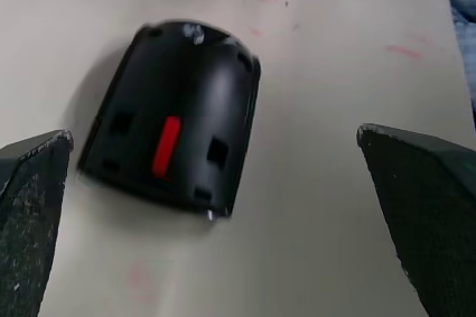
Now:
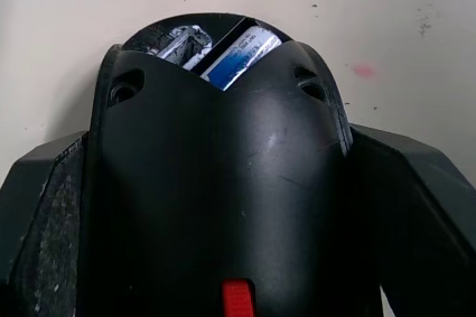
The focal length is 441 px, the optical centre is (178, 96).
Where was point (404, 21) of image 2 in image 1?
[284, 28]
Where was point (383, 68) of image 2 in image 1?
[262, 42]
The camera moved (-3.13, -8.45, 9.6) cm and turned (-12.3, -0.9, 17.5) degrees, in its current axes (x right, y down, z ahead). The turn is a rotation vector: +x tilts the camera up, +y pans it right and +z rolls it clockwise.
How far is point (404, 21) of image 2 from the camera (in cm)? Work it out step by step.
Same point in image 1: (284, 28)
Lens distortion: small
With the camera's turn undone = (284, 28) rotated by (12.3, 0.9, -17.5) degrees = (256, -106)
Parallax in x = 256 - 404 = -148 px
Pixels from centre = 256 - 178 = 78 px
Depth = (focal length * move right - pixels from centre * move ahead) / parallax = (441 * (-3.13) - 78 * 9.6) / (-148) = (-1380.33 - 748.8) / (-148) = -2129.13 / (-148) = 14.4 cm
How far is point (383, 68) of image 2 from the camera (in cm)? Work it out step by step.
Same point in image 1: (262, 42)
Lens distortion: small
With the camera's turn undone = (262, 42) rotated by (12.3, 0.9, -17.5) degrees = (238, -83)
Parallax in y = -83 - 68 = -151 px
Pixels from centre = -83 - 96 = -179 px
Depth = (focal length * move down - pixels from centre * move ahead) / parallax = (441 * (-8.45) - (-179) * 9.6) / (-151) = (-3726.45 - (-1718.4)) / (-151) = -2008.05 / (-151) = 13.3 cm
